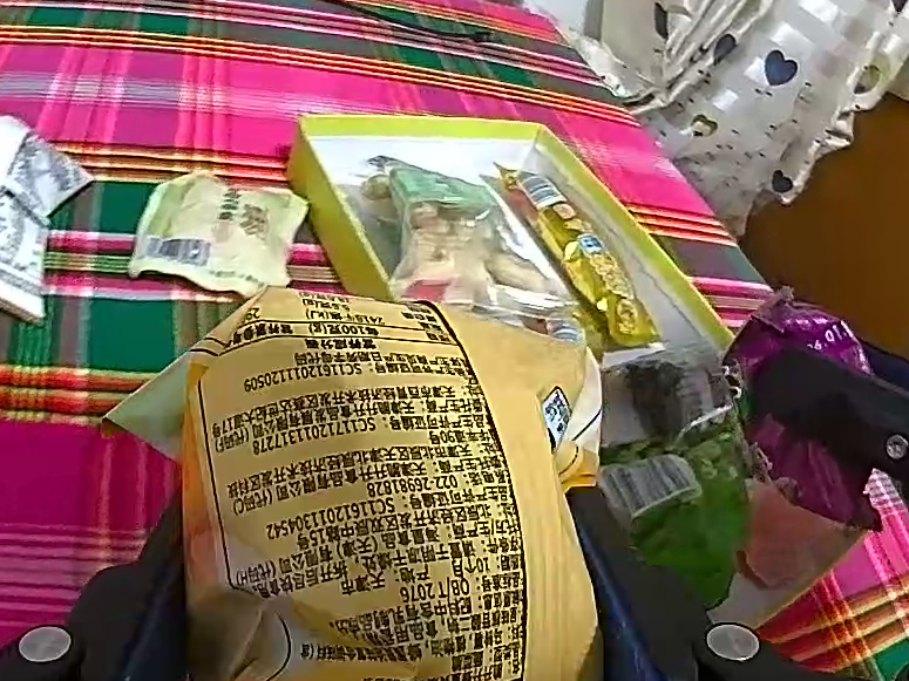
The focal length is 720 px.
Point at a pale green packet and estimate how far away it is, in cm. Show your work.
Pixel: (211, 233)
Edge pixels: (142, 218), (290, 250)
Size in the image = sqrt((290 - 142)**2 + (250 - 218)**2) = 151 px
True size ~ 6.3 cm
Depth = focal length * true size / size in the image = 720 * 6.3 / 151 = 30.0 cm
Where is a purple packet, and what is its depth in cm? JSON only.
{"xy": [805, 471], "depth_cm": 14.9}
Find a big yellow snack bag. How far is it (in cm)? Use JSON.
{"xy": [394, 635], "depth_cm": 7.3}
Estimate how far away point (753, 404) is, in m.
0.157
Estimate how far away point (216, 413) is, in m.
0.090
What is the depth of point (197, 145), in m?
0.354
